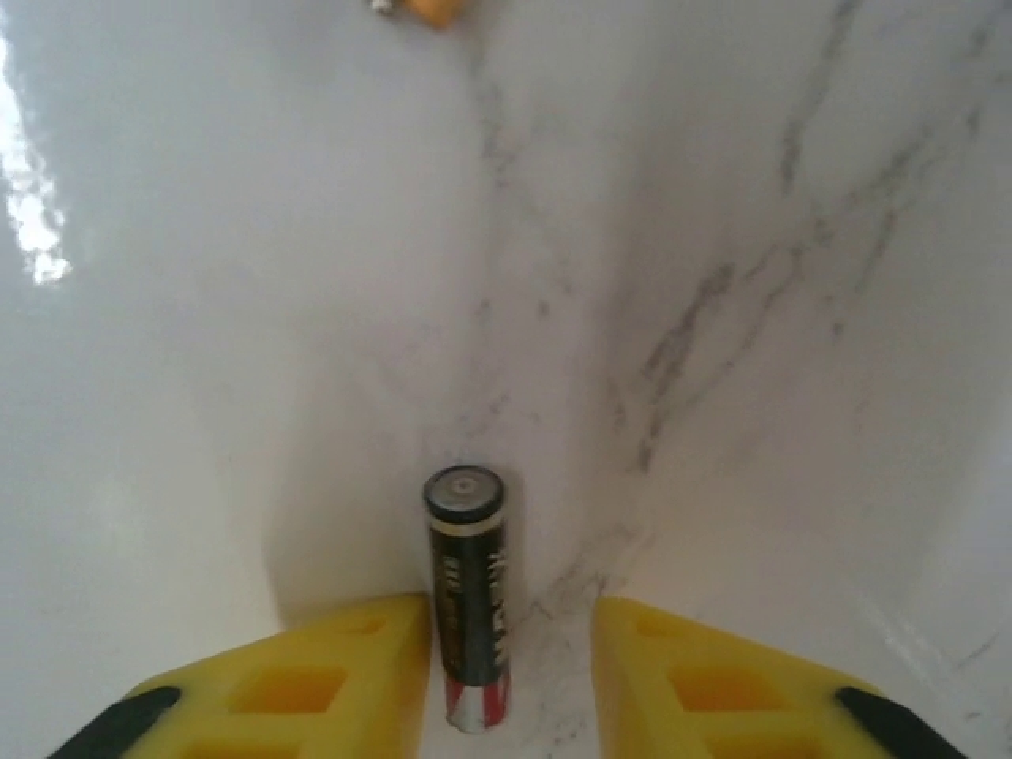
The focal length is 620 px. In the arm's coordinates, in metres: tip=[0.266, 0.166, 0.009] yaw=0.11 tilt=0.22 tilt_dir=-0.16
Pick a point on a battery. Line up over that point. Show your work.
Battery: pixel (465, 497)
Spot straight below the gripper: (509, 624)
Gap right in the image ~ -0.006 m
Gap up in the image ~ 0.029 m
Image right, in the arm's axes = (cos(yaw), sin(yaw)) = (cos(0.11), sin(0.11)) = (0.994, 0.110)
Image up, in the arm's axes = (-sin(yaw), cos(yaw)) = (-0.110, 0.994)
Move = gap right * image right + gap up * image up = -0.006 * (0.994, 0.110) + 0.029 * (-0.110, 0.994) = (-0.009, 0.028) m
Target = tip + move = (0.266, 0.166) + (-0.009, 0.028) = (0.257, 0.194) m
Length of the move = sqrt((-0.009)**2 + 0.028**2) = 0.029 m
Lined up before the move (within 0.02 m)? 0.029 >= 0.02, so no
